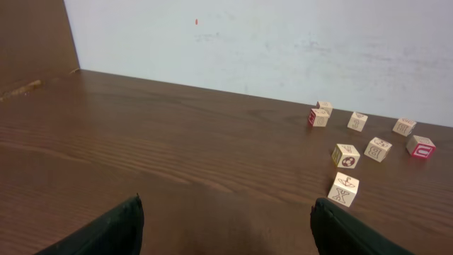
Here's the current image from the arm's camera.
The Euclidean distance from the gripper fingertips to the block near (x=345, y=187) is 26.8cm.
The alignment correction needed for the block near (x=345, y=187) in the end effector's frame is 15.7cm to the right and 13.4cm down.
